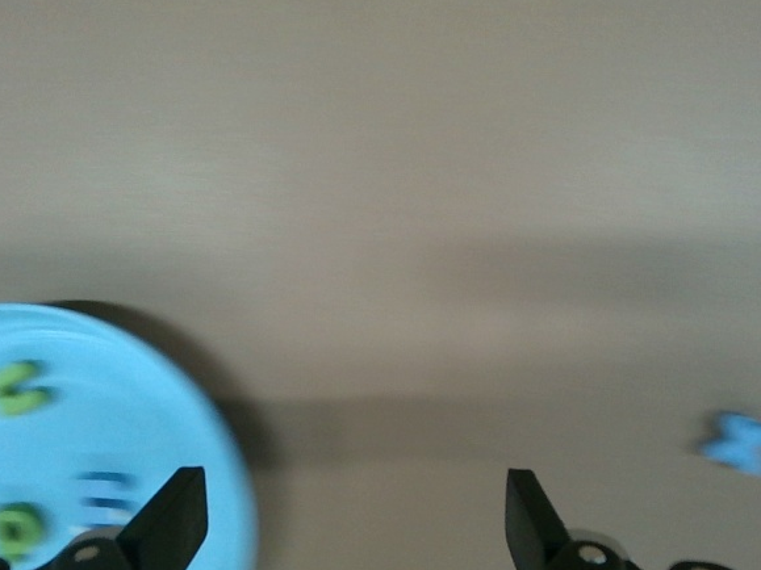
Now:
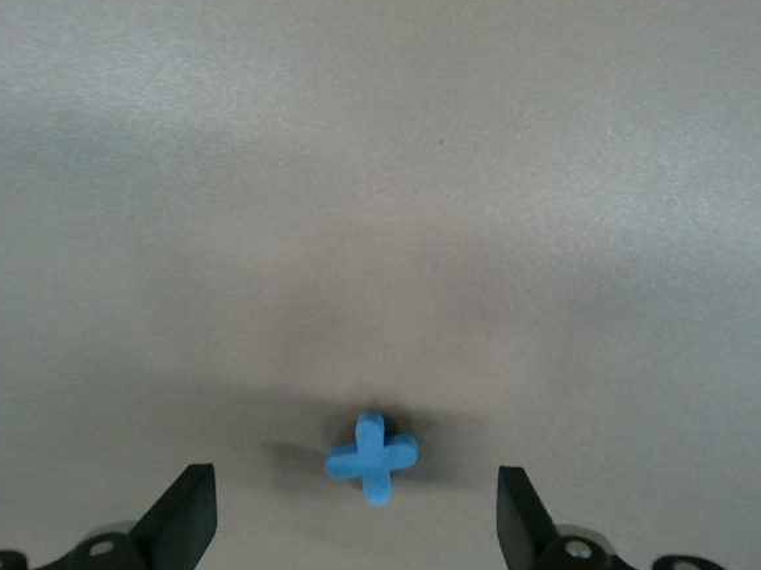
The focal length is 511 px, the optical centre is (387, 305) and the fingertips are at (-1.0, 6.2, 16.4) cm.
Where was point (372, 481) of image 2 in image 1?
[748, 459]
